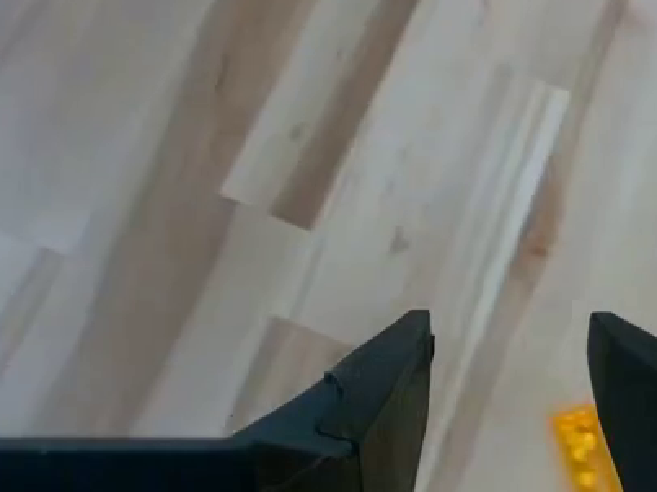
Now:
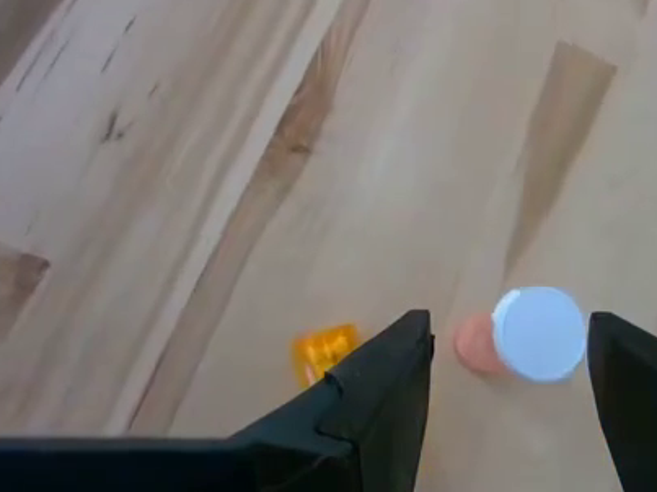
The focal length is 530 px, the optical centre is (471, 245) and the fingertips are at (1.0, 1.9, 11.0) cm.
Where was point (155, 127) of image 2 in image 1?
[430, 238]
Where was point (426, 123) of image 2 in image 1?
[638, 221]
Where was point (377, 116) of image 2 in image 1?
[598, 218]
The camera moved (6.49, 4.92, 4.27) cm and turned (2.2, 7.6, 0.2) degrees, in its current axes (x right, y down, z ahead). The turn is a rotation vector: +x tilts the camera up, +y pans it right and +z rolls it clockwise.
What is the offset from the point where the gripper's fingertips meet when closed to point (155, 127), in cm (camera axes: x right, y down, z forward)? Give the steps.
Same point in image 1: (430, 238)
Lens distortion: small
With the camera's turn undone = (430, 238) rotated by (-2.2, -7.6, -0.2) degrees = (358, 259)
Disparity in x = 358 - 155 = 203 px
Pixels from centre = 358 - 471 = -113 px
Depth = (focal length × move right - pixels from centre × move ahead) / disparity = (530 × 6.49 - (-113) × 4.27) / 203 = (3439.7 - (-482.51)) / 203 = 3922.21 / 203 = 19.3 cm
Right of the camera = (x - centre x) × depth / focal length = (155 - 471) × 19.3 / 530 = -11.5 cm
Down from the camera = (y - centre y) × depth / focal length = (127 - 245) × 19.3 / 530 = -4.3 cm
From the fingertips = (right, down, depth) - fingertips = (-11.5, -4.3, 19.3) - (1.0, 1.9, 11.0) = (-12.5, -6.2, 8.3) cm
Is that point where the fingertips would close? no
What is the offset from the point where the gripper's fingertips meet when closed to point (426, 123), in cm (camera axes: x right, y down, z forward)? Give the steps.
Same point in image 1: (638, 221)
Lens distortion: small
With the camera's turn undone = (638, 221) rotated by (-2.2, -7.6, -0.2) degrees = (563, 241)
Disparity in x = 563 - 426 = 137 px
Pixels from centre = 563 - 471 = 92 px
Depth = (focal length × move right - pixels from centre × move ahead) / disparity = (530 × 6.49 - 92 × 4.27) / 137 = (3439.7 - 392.84) / 137 = 3046.86 / 137 = 22.2 cm
Right of the camera = (x - centre x) × depth / focal length = (426 - 471) × 22.2 / 530 = -1.9 cm
Down from the camera = (y - centre y) × depth / focal length = (123 - 245) × 22.2 / 530 = -5.1 cm
From the fingertips = (right, down, depth) - fingertips = (-1.9, -5.1, 22.2) - (1.0, 1.9, 11.0) = (-2.9, -7.0, 11.2) cm
Is that point where the fingertips would close? no
